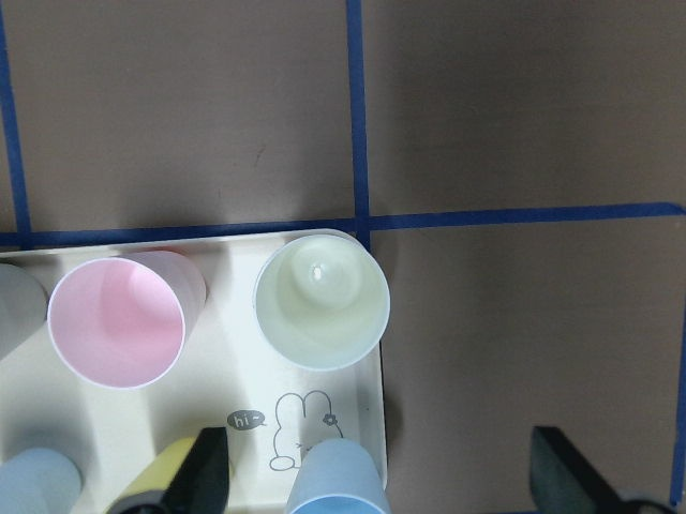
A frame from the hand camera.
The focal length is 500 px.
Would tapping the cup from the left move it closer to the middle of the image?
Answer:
Yes
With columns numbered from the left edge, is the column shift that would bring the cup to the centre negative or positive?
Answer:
Positive
